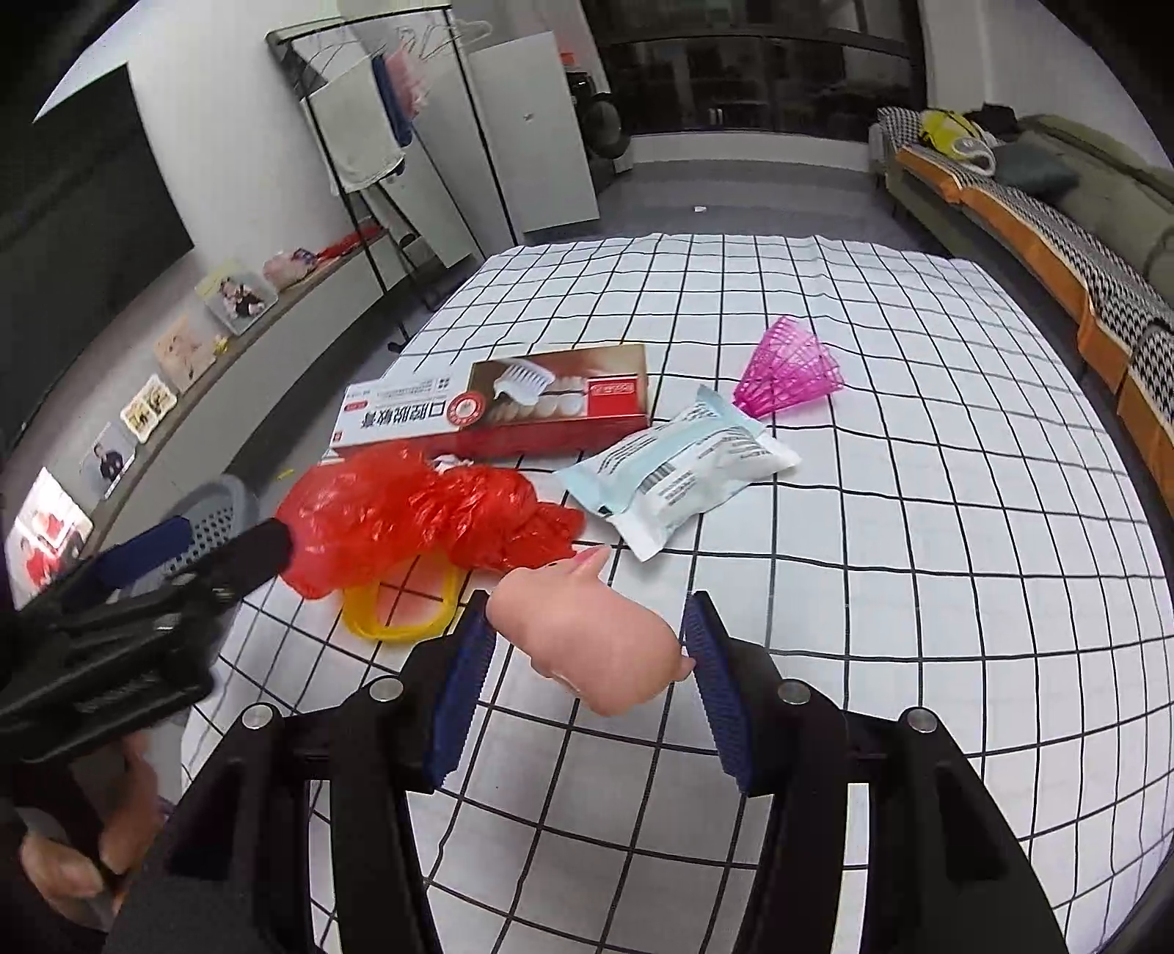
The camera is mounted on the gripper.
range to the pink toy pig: 9.2 cm.
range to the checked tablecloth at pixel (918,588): 17.6 cm.
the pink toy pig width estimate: 2.7 cm.
